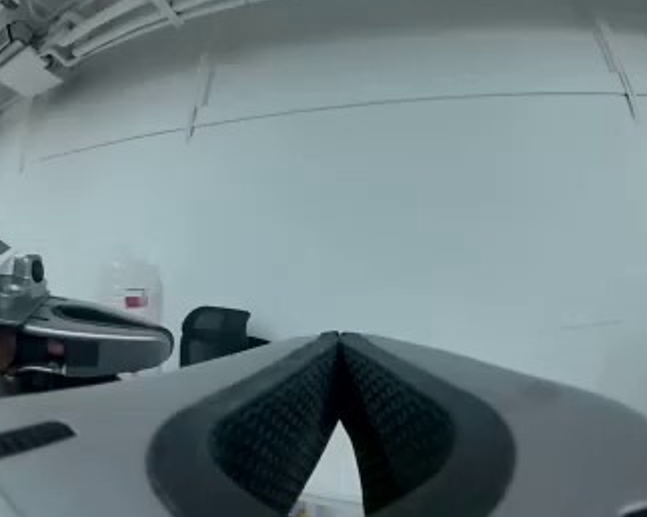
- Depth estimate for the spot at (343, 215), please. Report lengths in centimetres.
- 143.5 centimetres
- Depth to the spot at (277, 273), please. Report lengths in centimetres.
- 150.1 centimetres
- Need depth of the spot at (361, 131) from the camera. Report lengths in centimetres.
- 145.8 centimetres
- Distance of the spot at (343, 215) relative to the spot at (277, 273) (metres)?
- 0.433 metres
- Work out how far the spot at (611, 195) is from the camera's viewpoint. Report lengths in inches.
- 41.9 inches
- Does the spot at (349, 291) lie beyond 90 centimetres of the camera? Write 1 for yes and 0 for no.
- 1
